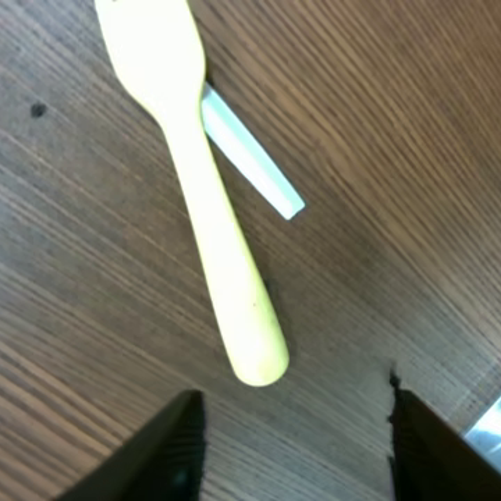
the depth at the yellow spoon?
[A] 5.3 inches
[B] 3.0 inches
[C] 1.7 inches

A

Compute the up-down displacement of the yellow spoon from the gripper's pointing axis in the gripper's frame.
[A] up by 2.8 inches
[B] down by 2.8 inches

A

Where does the yellow spoon sit laterally compared with the fingertips?
[A] right by 1.8 inches
[B] left by 1.8 inches

B

